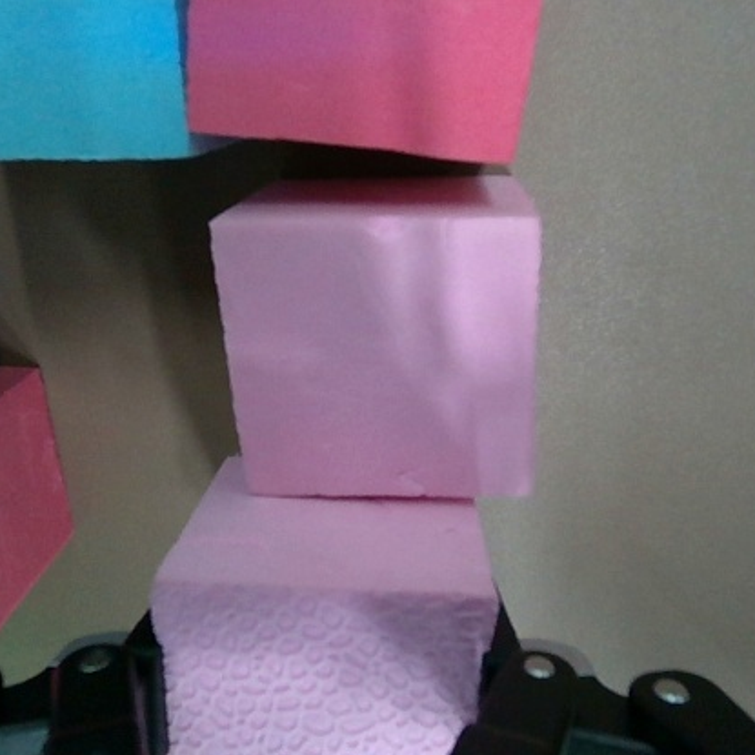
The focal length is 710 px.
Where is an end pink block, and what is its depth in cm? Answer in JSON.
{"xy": [321, 674], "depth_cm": 12.0}
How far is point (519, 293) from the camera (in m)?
0.130
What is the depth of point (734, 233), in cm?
18.1
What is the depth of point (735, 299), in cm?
18.8
